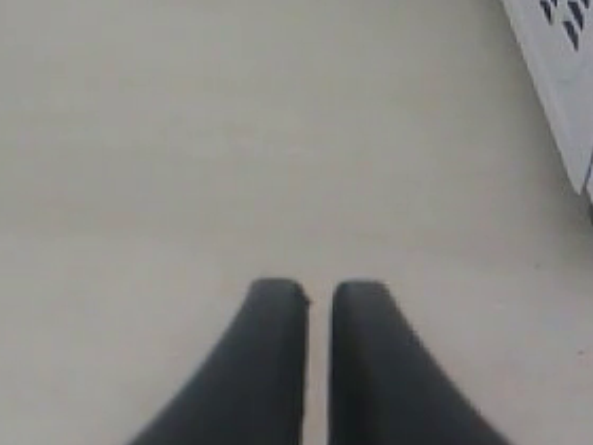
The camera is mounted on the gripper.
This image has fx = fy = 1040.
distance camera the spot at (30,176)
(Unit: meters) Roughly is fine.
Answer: 0.44 meters from the camera.
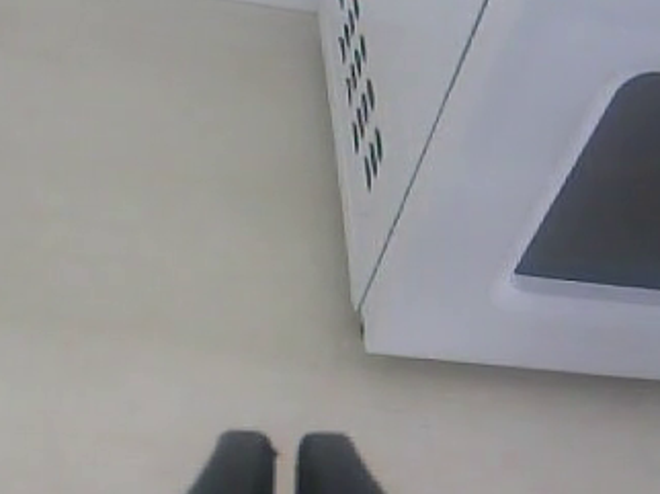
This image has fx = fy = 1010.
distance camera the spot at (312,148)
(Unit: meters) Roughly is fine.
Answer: 0.62 meters from the camera.
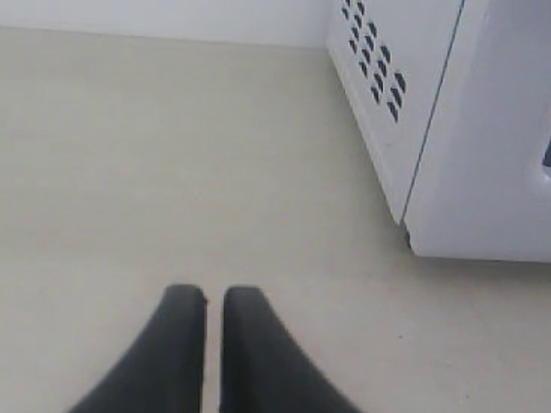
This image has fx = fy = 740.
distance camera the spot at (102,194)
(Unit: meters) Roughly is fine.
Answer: 0.45 meters from the camera.
